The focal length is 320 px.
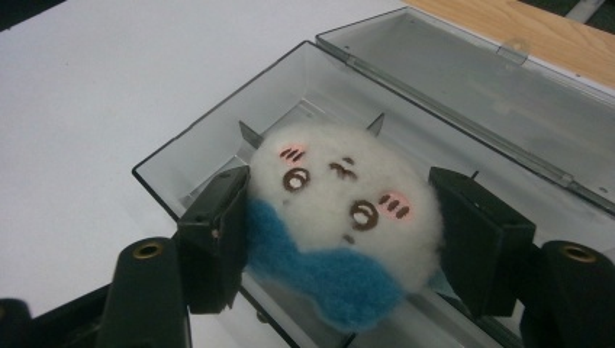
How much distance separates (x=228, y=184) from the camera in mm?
81

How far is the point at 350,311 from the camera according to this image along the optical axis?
72 mm

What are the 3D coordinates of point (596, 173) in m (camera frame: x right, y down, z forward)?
(0.171, 0.000, 0.185)

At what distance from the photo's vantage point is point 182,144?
158 millimetres

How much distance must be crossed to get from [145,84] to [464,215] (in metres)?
0.243

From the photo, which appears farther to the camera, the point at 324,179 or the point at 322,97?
the point at 322,97

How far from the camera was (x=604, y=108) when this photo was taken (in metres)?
0.207

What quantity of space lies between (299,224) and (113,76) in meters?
0.246

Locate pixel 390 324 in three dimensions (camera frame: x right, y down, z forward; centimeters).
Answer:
(4.0, 7.1, 14.9)

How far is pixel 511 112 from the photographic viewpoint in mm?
210

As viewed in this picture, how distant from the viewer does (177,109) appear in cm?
22.5

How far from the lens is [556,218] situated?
6.78 inches

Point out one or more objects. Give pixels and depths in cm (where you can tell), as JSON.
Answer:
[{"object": "clear smoky plastic box", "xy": [218, 145]}, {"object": "small white plush toy", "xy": [341, 218], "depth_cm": 7.2}]

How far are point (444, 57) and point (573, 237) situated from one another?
0.482 feet

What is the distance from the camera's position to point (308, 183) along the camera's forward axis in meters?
0.075

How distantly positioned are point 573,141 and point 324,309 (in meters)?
0.210

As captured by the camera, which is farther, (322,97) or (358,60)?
(322,97)

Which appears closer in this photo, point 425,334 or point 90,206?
point 425,334
